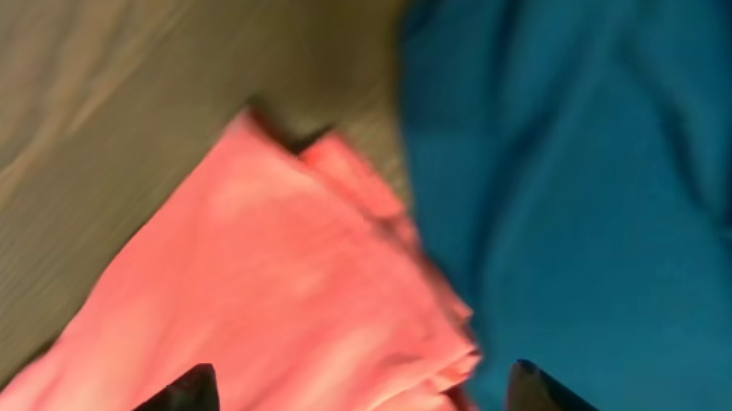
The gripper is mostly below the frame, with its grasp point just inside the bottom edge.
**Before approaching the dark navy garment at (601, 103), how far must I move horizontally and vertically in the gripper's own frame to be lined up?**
right: 0.107 meters and up: 0.044 meters

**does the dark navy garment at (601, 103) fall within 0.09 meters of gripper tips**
no

